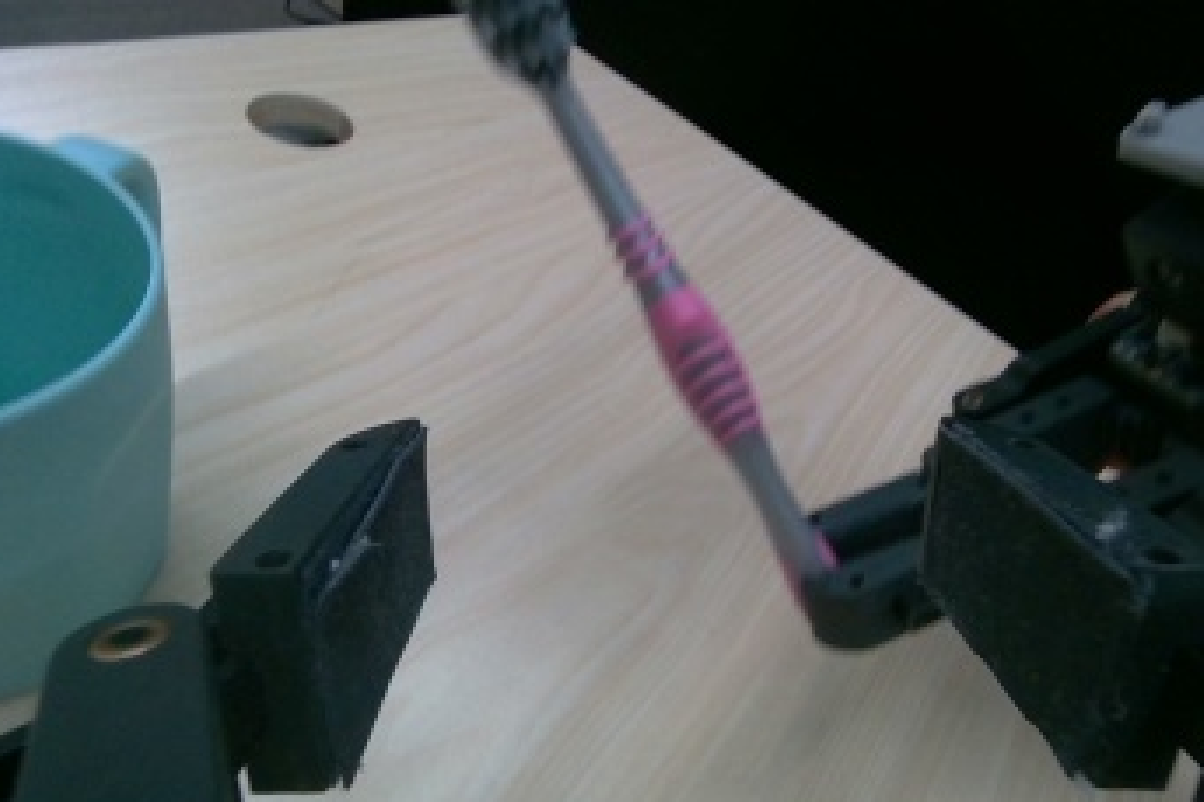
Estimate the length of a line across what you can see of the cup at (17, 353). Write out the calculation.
Physical size ≈ 12.1 cm
Opposite edges: (17, 138), (17, 691)
Apparent size = 691 − 138 = 553 px
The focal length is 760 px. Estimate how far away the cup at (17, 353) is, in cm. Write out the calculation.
Distance = focal length × physical size ÷ apparent size = 760 × 12.1 ÷ 553 = 16.6 cm
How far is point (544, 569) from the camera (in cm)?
24.6
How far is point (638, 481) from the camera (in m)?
0.29
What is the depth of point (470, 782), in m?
0.20
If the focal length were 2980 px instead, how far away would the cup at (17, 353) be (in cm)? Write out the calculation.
Distance = focal length × physical size ÷ apparent size = 2980 × 12.1 ÷ 553 = 65.2 cm
